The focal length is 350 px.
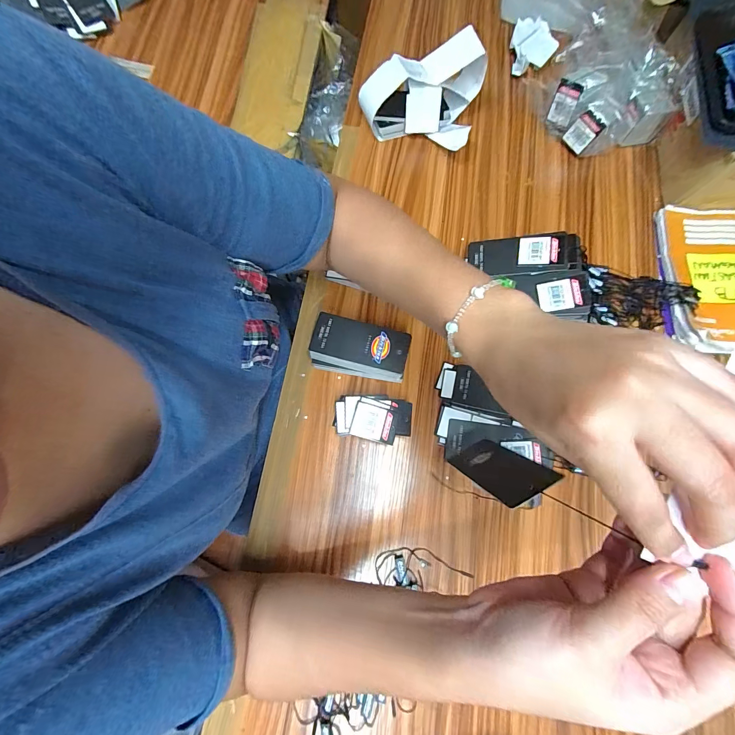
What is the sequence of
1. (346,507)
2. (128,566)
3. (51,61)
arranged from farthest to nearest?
1. (346,507)
2. (128,566)
3. (51,61)

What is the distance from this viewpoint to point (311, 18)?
55.4 centimetres

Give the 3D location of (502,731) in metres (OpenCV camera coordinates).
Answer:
(0.133, 0.358, 0.341)

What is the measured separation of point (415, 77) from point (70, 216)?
0.475 metres

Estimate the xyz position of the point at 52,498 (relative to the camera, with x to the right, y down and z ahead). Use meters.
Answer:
(-0.152, 0.063, 0.167)

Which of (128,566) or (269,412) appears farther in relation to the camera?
(269,412)

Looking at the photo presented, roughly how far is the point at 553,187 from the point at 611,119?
9.7cm

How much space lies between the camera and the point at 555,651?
0.149m

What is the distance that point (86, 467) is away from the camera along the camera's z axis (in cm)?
18.4

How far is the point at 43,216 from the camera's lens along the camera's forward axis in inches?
5.75

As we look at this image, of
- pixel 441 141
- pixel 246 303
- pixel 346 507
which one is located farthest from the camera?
pixel 441 141

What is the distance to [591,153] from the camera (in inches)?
20.05

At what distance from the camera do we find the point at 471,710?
36.0 centimetres

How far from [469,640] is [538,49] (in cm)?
74.9

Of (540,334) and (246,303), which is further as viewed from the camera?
(246,303)

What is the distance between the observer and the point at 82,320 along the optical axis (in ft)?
0.536

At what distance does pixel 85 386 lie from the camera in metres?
0.181

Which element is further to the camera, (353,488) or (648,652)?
(353,488)

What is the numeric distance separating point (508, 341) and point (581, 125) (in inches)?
19.22

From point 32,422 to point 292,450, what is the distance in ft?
0.852

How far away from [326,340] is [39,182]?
271 millimetres

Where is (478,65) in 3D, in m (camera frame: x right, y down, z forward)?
(0.144, -0.393, 0.452)

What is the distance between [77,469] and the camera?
180 millimetres
